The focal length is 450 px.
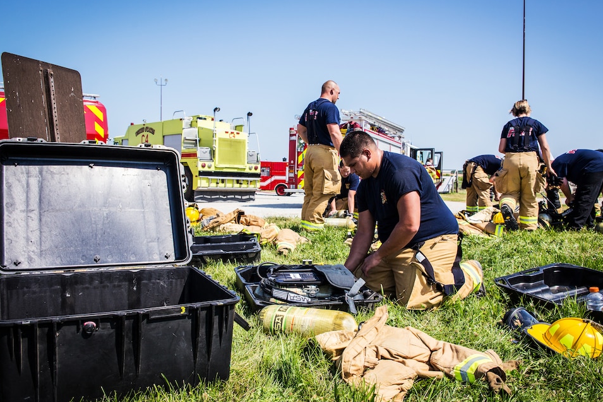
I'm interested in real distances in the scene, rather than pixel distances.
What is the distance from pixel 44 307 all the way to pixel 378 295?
225 cm

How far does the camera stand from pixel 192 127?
14994 mm

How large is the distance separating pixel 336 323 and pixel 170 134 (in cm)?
1353

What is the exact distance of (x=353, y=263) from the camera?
4.07 meters

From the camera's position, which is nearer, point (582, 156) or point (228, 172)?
point (582, 156)

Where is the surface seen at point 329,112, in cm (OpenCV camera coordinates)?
(41, -126, 651)

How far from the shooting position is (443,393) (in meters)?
2.26

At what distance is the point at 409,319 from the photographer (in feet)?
10.8

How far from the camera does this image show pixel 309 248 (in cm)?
588

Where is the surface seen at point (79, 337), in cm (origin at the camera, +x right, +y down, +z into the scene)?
(-94, 58, 193)

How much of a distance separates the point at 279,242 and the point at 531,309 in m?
3.23

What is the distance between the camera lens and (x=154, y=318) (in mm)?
2043

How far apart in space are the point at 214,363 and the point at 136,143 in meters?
15.7

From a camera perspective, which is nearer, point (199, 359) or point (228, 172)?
point (199, 359)

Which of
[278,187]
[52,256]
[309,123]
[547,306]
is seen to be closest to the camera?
[52,256]

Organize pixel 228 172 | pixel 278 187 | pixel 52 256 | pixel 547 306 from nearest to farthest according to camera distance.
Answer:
pixel 52 256 < pixel 547 306 < pixel 228 172 < pixel 278 187

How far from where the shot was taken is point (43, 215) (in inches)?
107

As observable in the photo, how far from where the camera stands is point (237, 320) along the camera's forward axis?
7.64ft

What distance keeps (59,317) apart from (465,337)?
93.3 inches

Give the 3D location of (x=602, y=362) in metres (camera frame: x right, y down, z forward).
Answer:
(1.61, 0.87, 2.42)

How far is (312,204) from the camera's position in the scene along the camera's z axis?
6.98m

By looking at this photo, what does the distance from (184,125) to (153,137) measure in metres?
1.71

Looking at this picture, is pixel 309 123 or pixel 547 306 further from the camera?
pixel 309 123
